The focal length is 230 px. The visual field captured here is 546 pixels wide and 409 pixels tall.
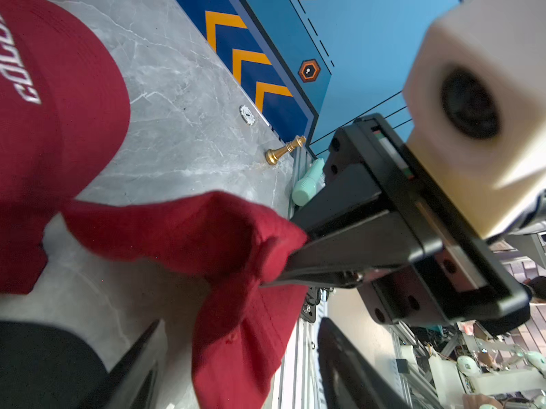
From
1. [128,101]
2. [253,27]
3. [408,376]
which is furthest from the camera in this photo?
[408,376]

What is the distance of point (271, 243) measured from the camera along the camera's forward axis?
0.08m

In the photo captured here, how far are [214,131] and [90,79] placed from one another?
0.18m

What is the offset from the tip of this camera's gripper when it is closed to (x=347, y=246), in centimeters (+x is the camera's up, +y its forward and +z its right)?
(3.1, 1.2, 4.5)

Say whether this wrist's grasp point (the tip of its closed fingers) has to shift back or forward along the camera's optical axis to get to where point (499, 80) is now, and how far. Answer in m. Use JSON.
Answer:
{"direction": "back", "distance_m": 0.043}

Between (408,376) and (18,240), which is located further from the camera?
(408,376)

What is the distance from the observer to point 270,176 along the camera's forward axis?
440 mm

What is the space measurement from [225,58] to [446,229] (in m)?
0.55

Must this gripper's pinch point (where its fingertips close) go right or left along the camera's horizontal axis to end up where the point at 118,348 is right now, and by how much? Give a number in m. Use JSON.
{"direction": "left", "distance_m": 0.105}

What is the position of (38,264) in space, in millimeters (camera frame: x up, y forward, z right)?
(-34, 123, -143)

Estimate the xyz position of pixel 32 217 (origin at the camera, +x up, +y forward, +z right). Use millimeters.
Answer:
(-7, 123, -148)

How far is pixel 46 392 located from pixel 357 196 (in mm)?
198

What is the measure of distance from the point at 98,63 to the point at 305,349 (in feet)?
1.36

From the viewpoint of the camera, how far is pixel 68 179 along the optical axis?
0.506 feet

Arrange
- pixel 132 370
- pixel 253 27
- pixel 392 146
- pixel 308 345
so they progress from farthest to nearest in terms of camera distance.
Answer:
pixel 253 27, pixel 308 345, pixel 392 146, pixel 132 370

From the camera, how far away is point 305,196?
1.518 feet

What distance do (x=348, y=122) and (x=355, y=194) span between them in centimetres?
52.5

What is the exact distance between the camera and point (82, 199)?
170mm

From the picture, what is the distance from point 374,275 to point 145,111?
0.27 meters

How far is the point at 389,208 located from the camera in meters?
0.11

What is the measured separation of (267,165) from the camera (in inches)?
17.56

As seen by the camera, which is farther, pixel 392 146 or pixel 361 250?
pixel 392 146

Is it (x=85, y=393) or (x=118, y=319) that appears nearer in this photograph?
(x=85, y=393)

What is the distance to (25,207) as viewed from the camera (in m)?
0.11

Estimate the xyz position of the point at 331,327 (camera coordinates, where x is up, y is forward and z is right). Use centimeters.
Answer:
(-4.2, 8.9, 2.1)

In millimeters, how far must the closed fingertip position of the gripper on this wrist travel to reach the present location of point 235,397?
61

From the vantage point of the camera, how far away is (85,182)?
6.75 inches
